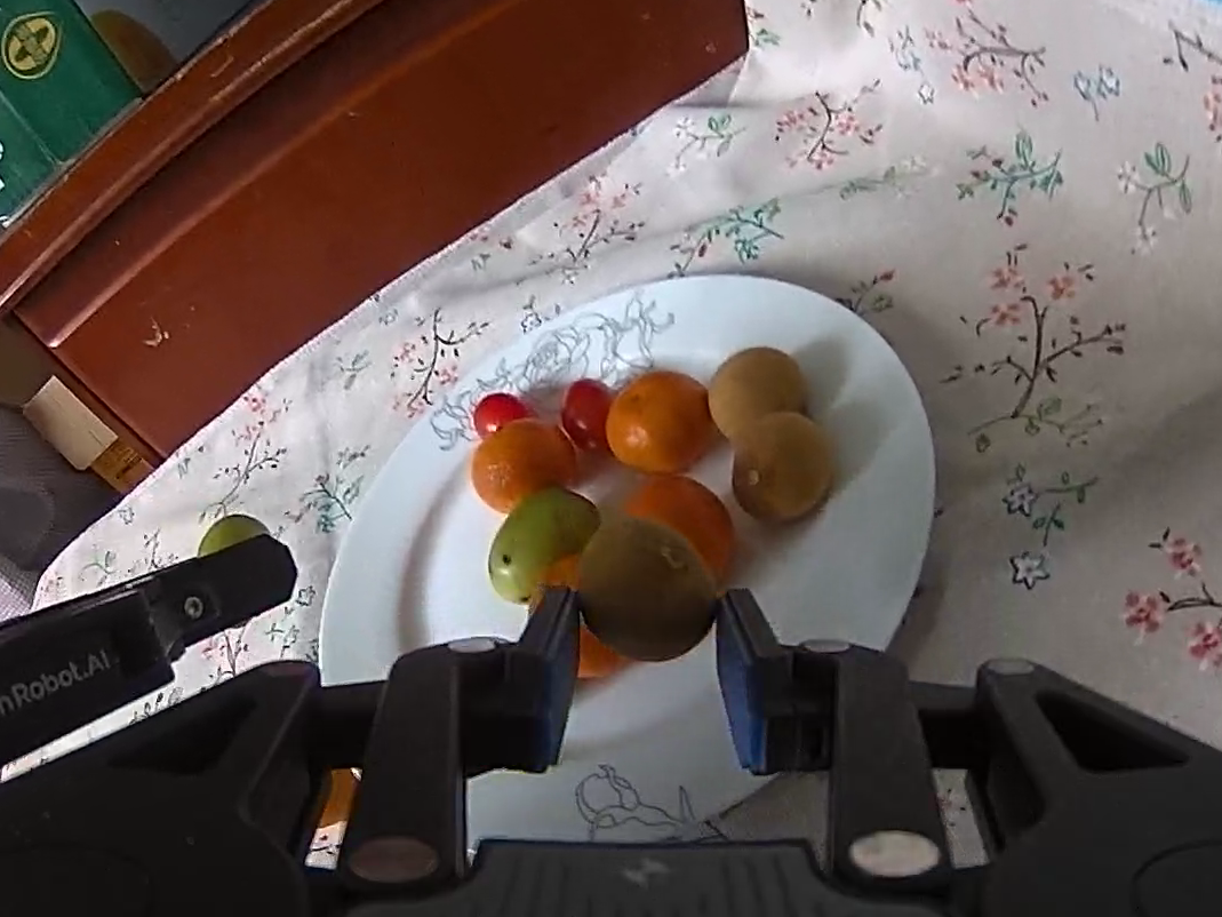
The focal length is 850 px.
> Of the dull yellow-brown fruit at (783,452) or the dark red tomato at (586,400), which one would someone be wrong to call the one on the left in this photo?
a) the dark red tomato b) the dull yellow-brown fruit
b
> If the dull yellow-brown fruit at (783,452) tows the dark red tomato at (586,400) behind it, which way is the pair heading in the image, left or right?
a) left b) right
b
